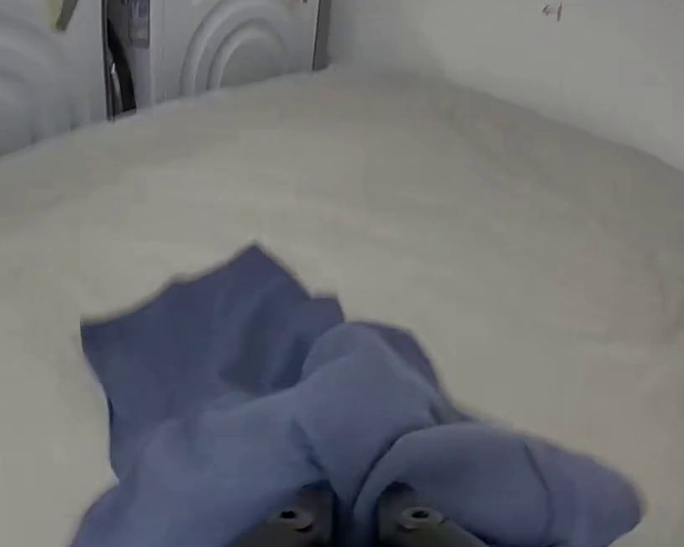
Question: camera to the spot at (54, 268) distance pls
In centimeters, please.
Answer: 36.3

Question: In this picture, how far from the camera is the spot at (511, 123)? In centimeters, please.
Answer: 85.8

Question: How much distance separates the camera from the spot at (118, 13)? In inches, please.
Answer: 30.8

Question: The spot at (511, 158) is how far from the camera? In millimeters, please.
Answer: 671

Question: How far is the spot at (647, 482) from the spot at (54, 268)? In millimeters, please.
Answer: 479

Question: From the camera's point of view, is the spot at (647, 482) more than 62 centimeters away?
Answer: nope

